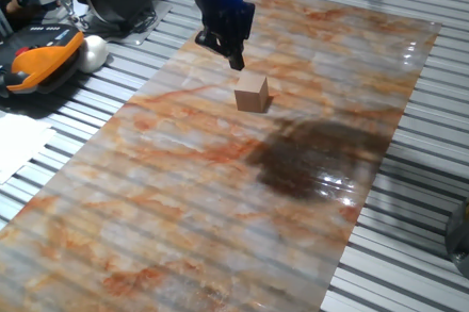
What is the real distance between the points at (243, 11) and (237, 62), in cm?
8.3
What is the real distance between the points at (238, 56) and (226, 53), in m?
0.034
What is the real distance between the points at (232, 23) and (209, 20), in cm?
5.0
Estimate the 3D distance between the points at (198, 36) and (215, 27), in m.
0.030
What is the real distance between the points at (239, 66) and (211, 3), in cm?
13.3
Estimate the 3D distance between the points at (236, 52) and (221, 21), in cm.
6.8
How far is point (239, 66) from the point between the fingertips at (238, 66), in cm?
1.6
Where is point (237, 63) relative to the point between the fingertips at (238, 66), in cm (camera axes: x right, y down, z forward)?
0.1, -0.1, -2.1
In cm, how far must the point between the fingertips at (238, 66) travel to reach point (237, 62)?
2.3
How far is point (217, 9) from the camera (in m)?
0.722
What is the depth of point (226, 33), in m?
0.768
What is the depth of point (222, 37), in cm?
78.4
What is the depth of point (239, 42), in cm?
80.3
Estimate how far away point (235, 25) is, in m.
0.782
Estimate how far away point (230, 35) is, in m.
0.772
